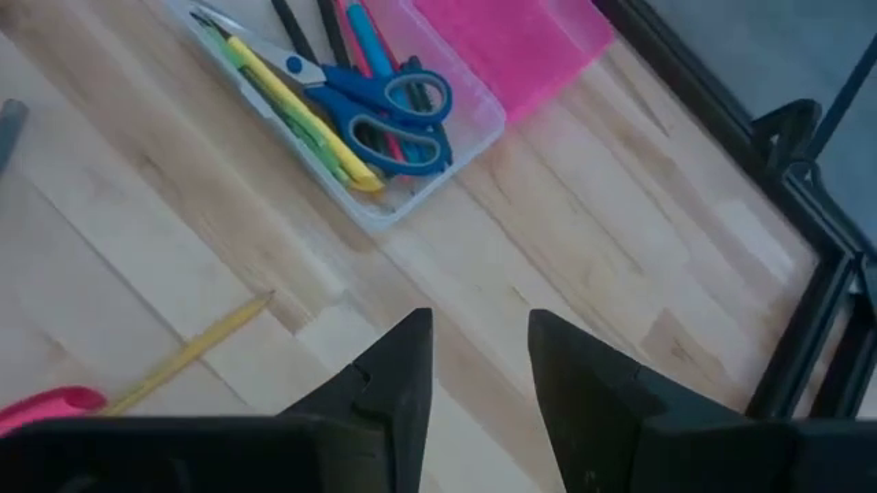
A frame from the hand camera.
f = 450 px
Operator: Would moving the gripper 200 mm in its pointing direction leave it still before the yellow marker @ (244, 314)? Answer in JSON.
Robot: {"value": false}
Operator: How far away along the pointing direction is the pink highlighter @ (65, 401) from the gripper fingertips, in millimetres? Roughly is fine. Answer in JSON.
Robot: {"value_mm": 86}
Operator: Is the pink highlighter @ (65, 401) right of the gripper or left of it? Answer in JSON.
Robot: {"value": "left"}
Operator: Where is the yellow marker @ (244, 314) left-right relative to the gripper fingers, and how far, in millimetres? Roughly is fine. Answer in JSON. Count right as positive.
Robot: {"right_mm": -127}
